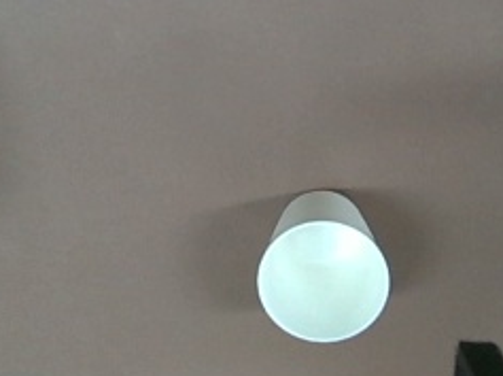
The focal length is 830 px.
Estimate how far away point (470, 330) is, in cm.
57.3
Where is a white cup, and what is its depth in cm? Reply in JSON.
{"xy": [325, 268], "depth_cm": 47.8}
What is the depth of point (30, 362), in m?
0.59
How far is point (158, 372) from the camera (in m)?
0.59
